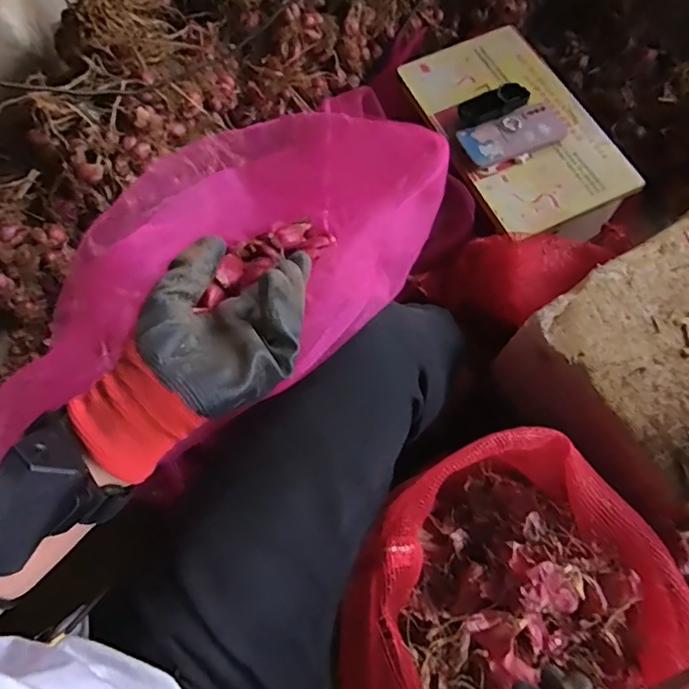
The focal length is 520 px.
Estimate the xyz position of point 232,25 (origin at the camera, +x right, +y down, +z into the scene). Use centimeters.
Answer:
(-20.5, -58.3, 94.5)

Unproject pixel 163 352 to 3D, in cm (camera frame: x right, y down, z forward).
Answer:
(-10.7, 0.4, 30.6)

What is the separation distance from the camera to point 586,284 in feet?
1.996

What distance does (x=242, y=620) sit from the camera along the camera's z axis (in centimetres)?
38.4

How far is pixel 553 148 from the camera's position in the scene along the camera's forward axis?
83.6 cm

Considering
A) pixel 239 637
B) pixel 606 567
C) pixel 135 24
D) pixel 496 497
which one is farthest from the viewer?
pixel 135 24

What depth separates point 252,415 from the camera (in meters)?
0.430

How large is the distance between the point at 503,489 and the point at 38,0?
3.953ft

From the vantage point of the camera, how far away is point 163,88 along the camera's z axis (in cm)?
85.5

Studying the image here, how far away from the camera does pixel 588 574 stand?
1.572ft

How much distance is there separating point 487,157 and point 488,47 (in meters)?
0.255

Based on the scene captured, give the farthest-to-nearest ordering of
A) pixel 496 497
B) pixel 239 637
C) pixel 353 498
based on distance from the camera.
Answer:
pixel 496 497, pixel 353 498, pixel 239 637

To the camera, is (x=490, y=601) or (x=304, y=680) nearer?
(x=304, y=680)

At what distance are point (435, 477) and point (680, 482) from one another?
0.271m

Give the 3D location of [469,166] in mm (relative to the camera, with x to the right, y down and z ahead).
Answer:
(200, -286, 832)

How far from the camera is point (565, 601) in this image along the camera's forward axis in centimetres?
47.5

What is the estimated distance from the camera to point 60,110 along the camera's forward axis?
850 mm

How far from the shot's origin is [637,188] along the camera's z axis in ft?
2.635

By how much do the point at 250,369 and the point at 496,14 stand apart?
3.402 ft

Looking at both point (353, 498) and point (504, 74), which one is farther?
point (504, 74)

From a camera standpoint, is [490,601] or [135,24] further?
[135,24]

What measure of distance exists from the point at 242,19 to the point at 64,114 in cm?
35.3

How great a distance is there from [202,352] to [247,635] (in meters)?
0.216
